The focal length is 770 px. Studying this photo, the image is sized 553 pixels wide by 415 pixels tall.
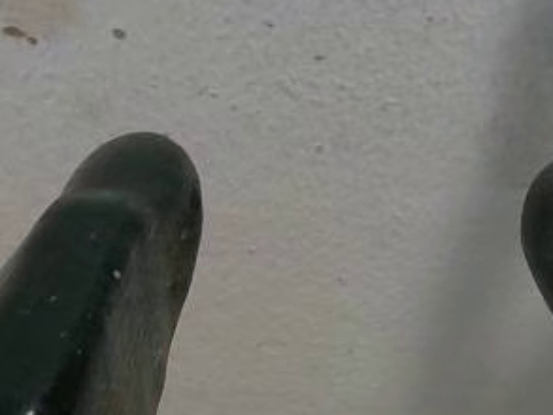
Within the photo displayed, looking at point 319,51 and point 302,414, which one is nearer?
point 319,51

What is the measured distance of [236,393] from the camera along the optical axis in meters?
0.293

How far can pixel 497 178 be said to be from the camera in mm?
228

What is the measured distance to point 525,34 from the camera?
0.654 ft

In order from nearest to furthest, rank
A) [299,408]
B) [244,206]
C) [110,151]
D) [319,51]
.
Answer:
1. [110,151]
2. [319,51]
3. [244,206]
4. [299,408]

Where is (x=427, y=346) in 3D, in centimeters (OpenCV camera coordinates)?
(5.3, 4.8, 27.4)

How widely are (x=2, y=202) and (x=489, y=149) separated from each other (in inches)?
5.85

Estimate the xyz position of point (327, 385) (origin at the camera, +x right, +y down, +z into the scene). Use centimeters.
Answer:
(1.9, 6.4, 28.9)

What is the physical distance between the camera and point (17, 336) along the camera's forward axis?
6.5 cm

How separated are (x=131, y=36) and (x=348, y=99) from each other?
62mm

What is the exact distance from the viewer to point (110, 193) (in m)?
0.084

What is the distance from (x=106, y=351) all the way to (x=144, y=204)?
0.066 ft

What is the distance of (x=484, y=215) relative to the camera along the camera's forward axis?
0.237m

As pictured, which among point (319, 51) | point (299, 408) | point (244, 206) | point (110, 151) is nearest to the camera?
point (110, 151)

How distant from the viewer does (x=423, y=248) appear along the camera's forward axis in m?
0.247

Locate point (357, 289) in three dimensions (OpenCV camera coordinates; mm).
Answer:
(27, 27, 259)

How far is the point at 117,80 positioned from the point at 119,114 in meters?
0.011

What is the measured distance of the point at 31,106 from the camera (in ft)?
0.727

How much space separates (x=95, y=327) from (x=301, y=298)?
0.199 meters

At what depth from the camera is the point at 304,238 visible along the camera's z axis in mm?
246

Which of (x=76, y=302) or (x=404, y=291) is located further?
(x=404, y=291)

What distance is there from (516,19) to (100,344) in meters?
0.164

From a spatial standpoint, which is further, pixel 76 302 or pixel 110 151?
pixel 110 151
